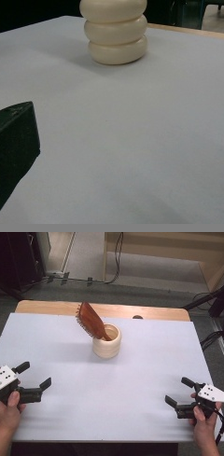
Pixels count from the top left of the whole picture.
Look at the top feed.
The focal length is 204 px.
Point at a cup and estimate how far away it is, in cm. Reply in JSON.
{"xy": [115, 31], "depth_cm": 29.4}
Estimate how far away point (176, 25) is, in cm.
160.4
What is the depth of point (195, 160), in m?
0.167
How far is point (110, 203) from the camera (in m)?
0.143
